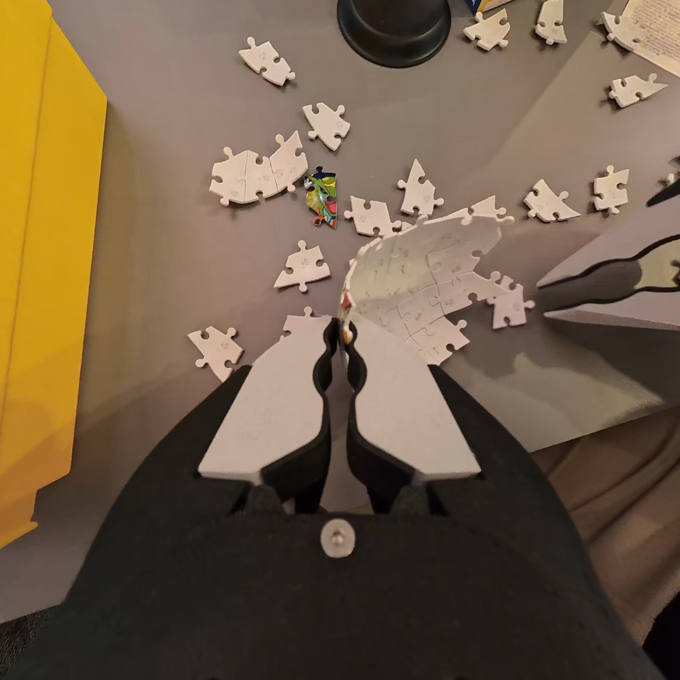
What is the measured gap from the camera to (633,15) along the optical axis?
0.787 feet

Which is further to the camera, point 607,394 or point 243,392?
point 607,394

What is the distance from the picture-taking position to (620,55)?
0.236 m

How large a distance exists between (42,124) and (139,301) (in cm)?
10.3

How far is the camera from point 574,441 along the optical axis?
25.5cm

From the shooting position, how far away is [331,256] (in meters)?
0.208

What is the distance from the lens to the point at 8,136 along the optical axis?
137 millimetres

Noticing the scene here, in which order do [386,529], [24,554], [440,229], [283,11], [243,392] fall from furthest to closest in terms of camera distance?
[283,11], [24,554], [440,229], [243,392], [386,529]

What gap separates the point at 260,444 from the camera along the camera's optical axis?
0.227 feet

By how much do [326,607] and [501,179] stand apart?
0.895 ft

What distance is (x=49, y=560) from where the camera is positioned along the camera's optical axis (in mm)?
179

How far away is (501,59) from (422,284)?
209 millimetres

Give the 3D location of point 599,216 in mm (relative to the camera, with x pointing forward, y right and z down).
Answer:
(221, 202, -96)

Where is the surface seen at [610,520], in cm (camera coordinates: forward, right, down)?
(23.8, 22.6, 15.1)

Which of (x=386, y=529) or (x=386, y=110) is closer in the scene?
(x=386, y=529)

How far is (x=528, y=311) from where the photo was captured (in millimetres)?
211

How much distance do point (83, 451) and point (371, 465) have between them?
21.5cm

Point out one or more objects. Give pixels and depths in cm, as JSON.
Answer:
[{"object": "partly built puzzle ball", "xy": [423, 272], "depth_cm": 18.3}, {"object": "grey table", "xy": [165, 257], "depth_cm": 20.1}, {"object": "joined strip", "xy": [258, 176], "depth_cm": 20.9}, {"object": "yellow box", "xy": [37, 257], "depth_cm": 15.5}]
